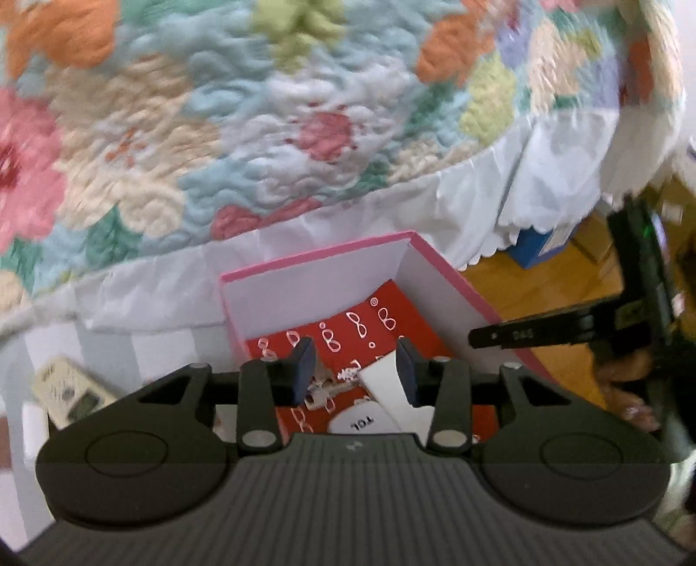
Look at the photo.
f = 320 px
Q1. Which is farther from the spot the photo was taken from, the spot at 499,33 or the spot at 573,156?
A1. The spot at 573,156

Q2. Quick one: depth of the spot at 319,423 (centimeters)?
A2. 26.8 centimetres

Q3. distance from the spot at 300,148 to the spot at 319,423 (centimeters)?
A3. 23.3 centimetres

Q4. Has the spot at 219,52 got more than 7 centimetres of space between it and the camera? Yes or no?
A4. Yes

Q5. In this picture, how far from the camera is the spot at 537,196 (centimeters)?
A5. 45.3 centimetres

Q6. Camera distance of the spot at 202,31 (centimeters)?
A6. 15.0 centimetres

